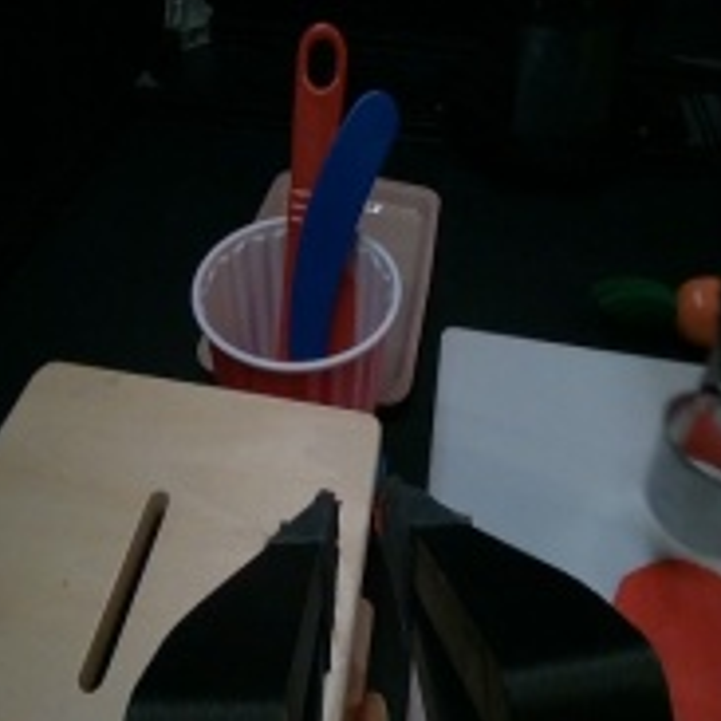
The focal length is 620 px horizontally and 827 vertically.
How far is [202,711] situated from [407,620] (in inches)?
2.55

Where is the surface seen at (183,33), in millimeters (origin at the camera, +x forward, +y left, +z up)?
(768, 217, 299)

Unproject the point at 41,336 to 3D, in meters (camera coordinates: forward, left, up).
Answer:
(0.442, 0.231, 0.013)

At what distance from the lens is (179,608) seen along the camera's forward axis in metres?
0.190

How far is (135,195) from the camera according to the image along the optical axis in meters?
0.561

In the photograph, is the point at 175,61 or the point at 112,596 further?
the point at 175,61

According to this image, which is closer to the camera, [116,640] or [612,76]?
[116,640]

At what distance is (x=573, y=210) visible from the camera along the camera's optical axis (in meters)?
0.542

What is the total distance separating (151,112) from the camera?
656mm

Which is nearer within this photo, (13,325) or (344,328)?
(344,328)

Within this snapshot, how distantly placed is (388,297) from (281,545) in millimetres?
193

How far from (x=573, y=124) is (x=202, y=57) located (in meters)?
0.431

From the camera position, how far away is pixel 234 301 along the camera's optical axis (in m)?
0.322

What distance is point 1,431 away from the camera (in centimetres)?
23.3

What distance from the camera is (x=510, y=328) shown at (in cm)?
44.4

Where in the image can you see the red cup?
[336, 388]

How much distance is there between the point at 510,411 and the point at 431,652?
28.7 centimetres

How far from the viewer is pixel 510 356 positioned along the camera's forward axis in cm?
42.2

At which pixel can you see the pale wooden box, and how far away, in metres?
(80, 636), 0.183 metres
